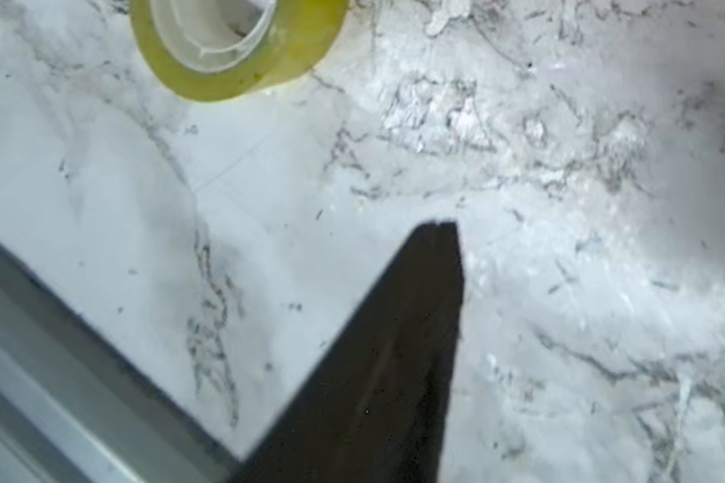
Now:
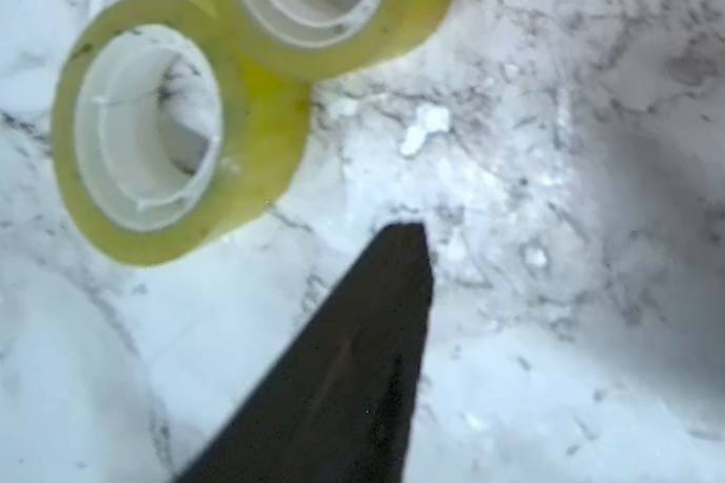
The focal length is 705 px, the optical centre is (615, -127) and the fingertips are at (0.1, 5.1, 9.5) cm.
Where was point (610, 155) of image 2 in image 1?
[605, 48]
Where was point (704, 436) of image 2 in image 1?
[665, 286]
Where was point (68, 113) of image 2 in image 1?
out of view
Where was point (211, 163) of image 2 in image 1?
[263, 25]
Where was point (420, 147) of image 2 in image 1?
[443, 28]
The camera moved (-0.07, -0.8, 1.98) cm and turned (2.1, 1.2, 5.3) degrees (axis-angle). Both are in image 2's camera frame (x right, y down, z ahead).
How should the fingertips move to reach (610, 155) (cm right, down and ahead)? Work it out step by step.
Match in image 1: (605, 48)
Lens distortion: small
With the camera's turn undone = (605, 48) rotated by (-2.1, -1.2, -5.3) degrees = (608, 77)
Shift in y = 77 - 155 = -78 px
Pixels from centre = 77 - (-127) = 204 px
Depth = (focal length * move down - pixels from centre * move ahead) / shift = (705 * (-0.8) - 204 * 1.98) / (-78) = (-564 - 403.92) / (-78) = -967.92 / (-78) = 12.4 cm
Right of the camera ≈ -0.1 cm
Down from the camera ≈ 4.6 cm
From the fingertips = (right, down, depth) - fingertips = (-0.1, 4.6, 12.4) - (0.1, 5.1, 9.5) = (-0.2, -0.5, 2.9) cm
If I closed now, would that point be between the fingertips? no
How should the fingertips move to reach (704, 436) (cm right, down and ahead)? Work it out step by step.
Match in image 1: (665, 286)
Lens distortion: small
With the camera's turn undone = (665, 286) rotated by (-2.1, -1.2, -5.3) degrees = (691, 315)
Shift in y = 315 - 436 = -121 px
Pixels from centre = 315 - (-127) = 442 px
Depth = (focal length * move down - pixels from centre * move ahead) / shift = (705 * (-0.8) - 442 * 1.98) / (-121) = (-564 - 875.16) / (-121) = -1439.16 / (-121) = 11.9 cm
Right of the camera ≈ 1.5 cm
Down from the camera ≈ 8.9 cm
From the fingertips = (right, down, depth) - fingertips = (1.5, 8.9, 11.9) - (0.1, 5.1, 9.5) = (1.4, 3.8, 2.4) cm
If I closed now, would that point be between the fingertips? no
